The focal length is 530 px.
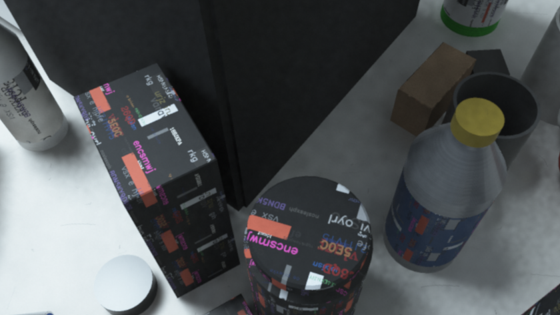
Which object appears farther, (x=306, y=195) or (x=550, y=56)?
(x=550, y=56)

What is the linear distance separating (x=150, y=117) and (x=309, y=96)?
184mm

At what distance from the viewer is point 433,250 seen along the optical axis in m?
0.425

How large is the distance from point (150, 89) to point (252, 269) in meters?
0.139

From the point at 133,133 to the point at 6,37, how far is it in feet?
0.647

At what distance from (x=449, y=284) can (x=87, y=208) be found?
34.3 cm

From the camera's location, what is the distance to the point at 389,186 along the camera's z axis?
515 millimetres

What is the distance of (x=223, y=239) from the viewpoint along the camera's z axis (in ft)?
1.368

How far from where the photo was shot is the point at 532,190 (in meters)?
0.509

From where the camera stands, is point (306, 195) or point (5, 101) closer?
point (306, 195)

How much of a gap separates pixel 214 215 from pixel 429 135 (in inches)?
6.41

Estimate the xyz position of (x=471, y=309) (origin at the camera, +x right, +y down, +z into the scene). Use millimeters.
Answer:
(163, 129, 448)

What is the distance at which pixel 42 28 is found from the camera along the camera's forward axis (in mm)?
490

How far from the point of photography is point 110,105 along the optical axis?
352 millimetres

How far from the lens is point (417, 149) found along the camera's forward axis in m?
0.377

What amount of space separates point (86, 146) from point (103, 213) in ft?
0.276

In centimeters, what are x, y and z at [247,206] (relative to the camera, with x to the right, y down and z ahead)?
(-3.2, 4.7, 50.5)

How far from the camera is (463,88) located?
0.489 metres

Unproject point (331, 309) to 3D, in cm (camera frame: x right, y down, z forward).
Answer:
(3.4, 10.2, 35.2)

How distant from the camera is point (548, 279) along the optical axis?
461 millimetres
